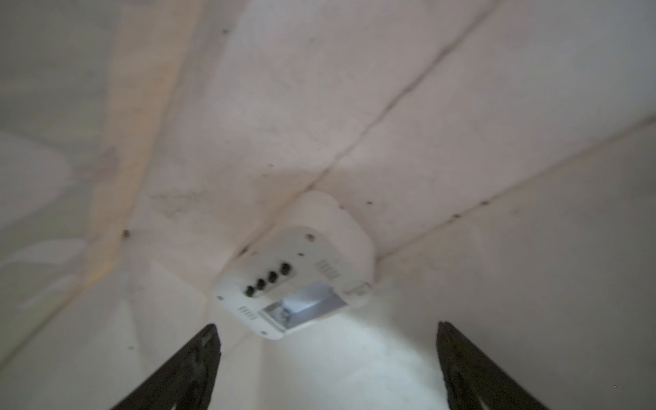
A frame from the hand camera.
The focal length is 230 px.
I need the actual distance from pixel (489, 106) to pixel (273, 147), not the on-screen one. Use inches.

3.7 inches.

Please give distance of pixel (192, 345) from pixel (425, 119). Use inches.

4.7 inches.

Estimate depth: pixel (273, 147). Use inches.

4.5 inches.

Depth to pixel (489, 106), please. Use inches.

3.5 inches.

How far off is pixel (438, 391) from whoever took this picture? Use inches.

4.3 inches.

Pixel (425, 119) is how far from the camera? Use inches.

3.8 inches.

Tell me the distance from the viewpoint to pixel (192, 345). Use inches.

3.1 inches.

is pixel (364, 106) further away than 2 inches from cam
True or false?

True.

